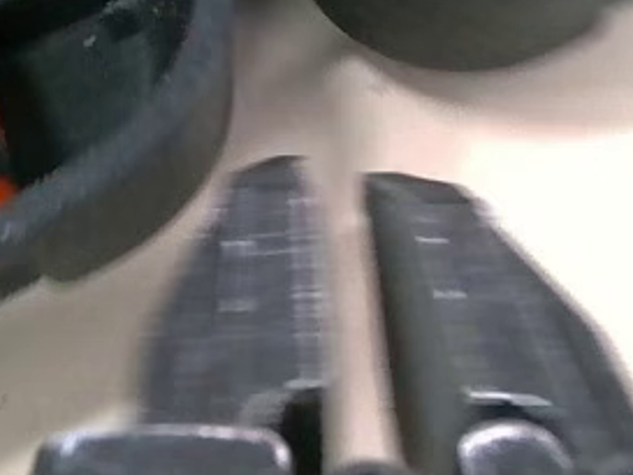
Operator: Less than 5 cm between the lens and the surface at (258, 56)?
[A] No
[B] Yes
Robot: A
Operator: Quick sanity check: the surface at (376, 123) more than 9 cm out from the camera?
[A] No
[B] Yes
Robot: B
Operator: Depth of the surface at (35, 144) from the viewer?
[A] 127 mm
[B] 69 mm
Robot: A
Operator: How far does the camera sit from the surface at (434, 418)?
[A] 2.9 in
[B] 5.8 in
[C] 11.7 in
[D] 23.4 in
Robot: A
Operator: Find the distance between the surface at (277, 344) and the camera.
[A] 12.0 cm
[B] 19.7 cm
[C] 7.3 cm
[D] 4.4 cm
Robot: C
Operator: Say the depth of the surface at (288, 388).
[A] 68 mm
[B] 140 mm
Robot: A
